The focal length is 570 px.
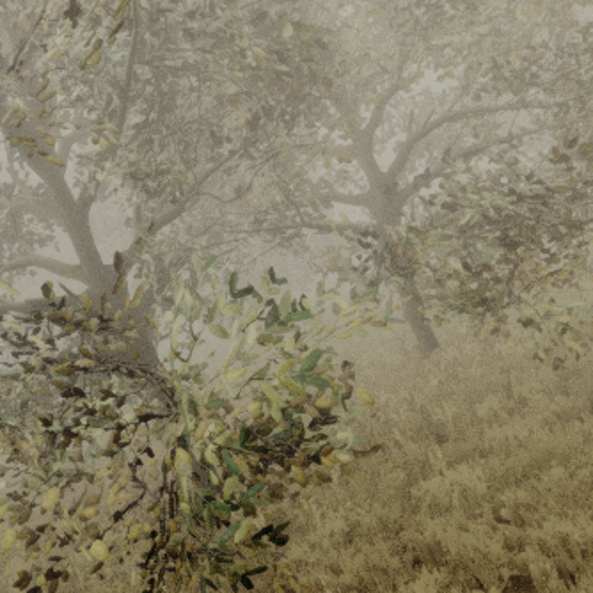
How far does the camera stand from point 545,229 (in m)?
8.47

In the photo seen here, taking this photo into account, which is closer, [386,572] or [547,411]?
[386,572]

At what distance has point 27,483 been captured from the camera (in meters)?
5.05

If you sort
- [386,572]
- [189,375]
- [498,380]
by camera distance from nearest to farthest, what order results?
[189,375]
[386,572]
[498,380]

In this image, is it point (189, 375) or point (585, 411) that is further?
point (585, 411)

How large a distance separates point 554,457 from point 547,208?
301 centimetres

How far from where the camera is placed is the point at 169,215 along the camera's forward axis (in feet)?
31.7

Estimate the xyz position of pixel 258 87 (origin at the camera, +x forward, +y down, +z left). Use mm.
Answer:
(8257, -2994, 599)

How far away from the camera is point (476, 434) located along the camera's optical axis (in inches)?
329

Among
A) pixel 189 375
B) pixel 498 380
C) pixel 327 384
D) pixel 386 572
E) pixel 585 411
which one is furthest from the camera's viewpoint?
pixel 498 380

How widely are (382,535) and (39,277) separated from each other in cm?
3263

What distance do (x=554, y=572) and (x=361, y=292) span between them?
304 centimetres

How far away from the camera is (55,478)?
461 cm

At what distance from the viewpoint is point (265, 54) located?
23.5ft

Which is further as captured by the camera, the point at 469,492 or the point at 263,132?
the point at 263,132

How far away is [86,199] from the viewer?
347 inches

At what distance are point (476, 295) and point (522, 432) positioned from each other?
1803 millimetres

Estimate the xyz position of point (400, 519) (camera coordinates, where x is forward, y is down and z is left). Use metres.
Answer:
(6.53, 2.51, -1.12)

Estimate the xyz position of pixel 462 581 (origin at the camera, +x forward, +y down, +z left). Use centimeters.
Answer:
(561, 272, -154)

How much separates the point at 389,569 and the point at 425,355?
7.23m

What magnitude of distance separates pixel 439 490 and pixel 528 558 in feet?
4.41

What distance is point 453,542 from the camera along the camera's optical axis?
560cm

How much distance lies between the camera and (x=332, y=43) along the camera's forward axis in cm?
873
